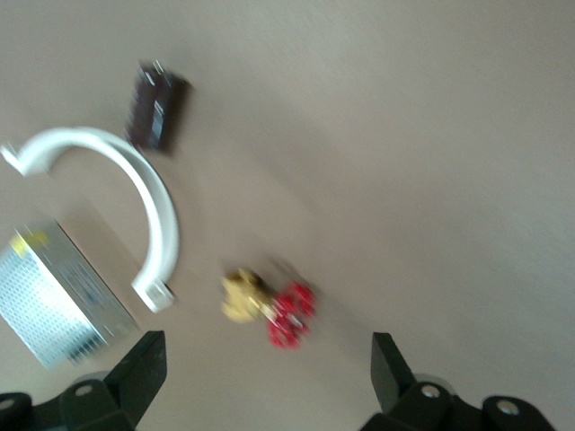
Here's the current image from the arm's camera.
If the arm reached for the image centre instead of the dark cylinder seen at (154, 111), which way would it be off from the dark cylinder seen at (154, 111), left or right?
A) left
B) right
B) right
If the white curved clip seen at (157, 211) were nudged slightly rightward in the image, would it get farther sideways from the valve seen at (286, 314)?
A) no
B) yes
A) no
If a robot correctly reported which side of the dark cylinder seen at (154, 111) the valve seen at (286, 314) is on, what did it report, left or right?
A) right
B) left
A) right
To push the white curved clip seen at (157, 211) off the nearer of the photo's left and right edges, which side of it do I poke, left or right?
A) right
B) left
A) right
